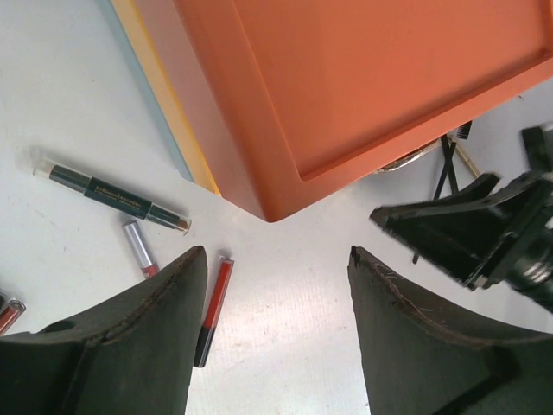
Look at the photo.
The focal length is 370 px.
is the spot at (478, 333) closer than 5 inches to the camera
Yes.
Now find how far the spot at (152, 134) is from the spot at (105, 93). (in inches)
1.8
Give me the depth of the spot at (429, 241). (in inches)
11.3
